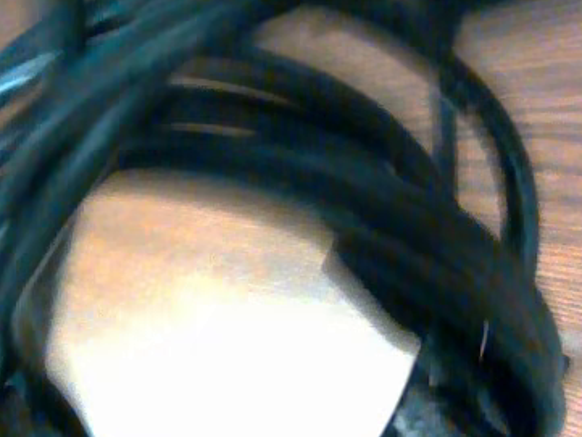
Camera distance of the spot at [174, 395]? A rough figure will do. Spell it out. -> Three hundred thirty-two millimetres
Camera distance of the spot at [350, 292]? A rough figure will do. Spell it out. -> Two hundred fifty millimetres
Camera distance of the spot at [150, 297]? A rough figure will do. Spell it out. -> Three hundred fifty-seven millimetres
Camera distance of the spot at [407, 413]? A rough figure will do. Spell it out. -> Ninety-eight millimetres
Camera distance of the spot at [357, 408]? A rough figure will do. Spell it out. -> Two hundred forty-one millimetres
Camera distance of the spot at [365, 413]? A rough figure will do. Spell it out. -> Two hundred thirty-nine millimetres
Estimate how far from the lens the spot at [555, 276] is. A rough figure will do. Spell it out. -> One hundred ninety-five millimetres
Straight-line distance, the spot at [357, 408] to the spot at [350, 292]? A rough figure will do. Spell it out. -> Fifty-two millimetres
